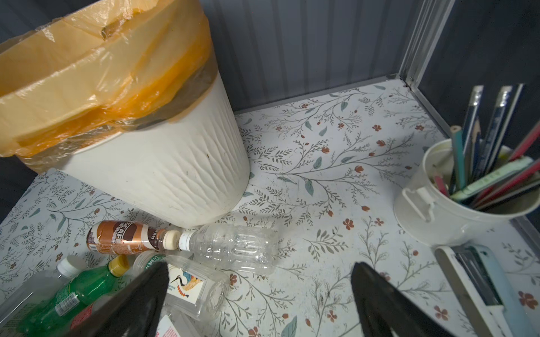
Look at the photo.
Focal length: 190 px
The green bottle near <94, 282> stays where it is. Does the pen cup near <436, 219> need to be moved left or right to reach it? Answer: left
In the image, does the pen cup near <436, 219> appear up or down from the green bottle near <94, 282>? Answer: up
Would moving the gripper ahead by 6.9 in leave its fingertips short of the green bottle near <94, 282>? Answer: no
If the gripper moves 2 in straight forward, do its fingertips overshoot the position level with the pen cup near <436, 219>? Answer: no
